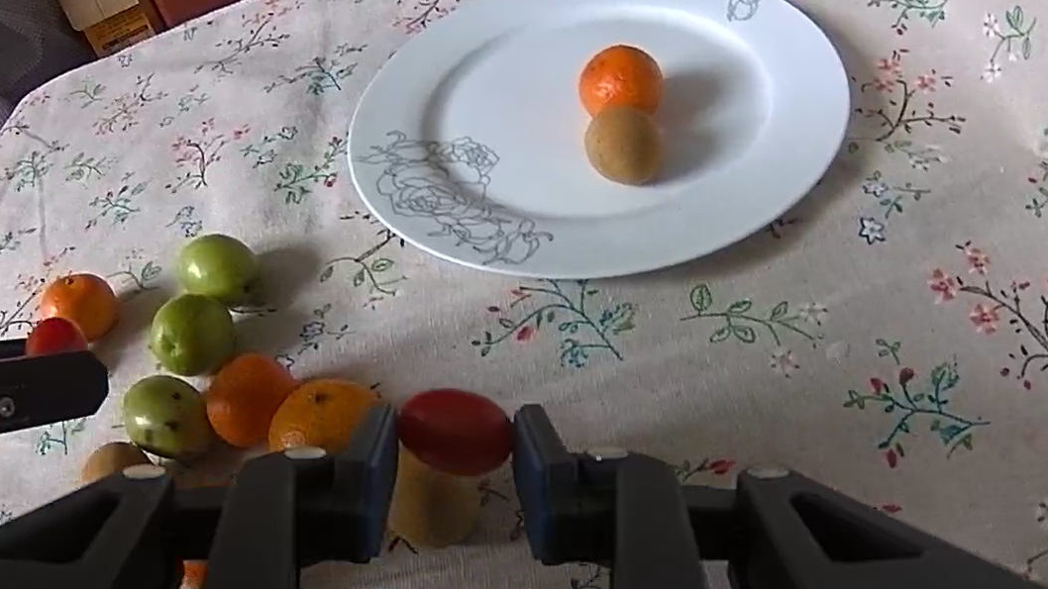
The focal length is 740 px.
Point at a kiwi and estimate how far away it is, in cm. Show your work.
Position in the image: (622, 143)
Endpoints: (584, 145), (662, 145)
Apparent size = 662 - 584 = 78 px
Actual size: about 2.7 cm
Distance = focal length * actual size / apparent size = 740 * 2.7 / 78 = 25.6 cm
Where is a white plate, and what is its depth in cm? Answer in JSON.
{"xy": [469, 160], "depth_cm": 29.4}
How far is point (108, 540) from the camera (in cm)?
7.0
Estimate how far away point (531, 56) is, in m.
0.333
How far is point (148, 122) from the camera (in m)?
0.408
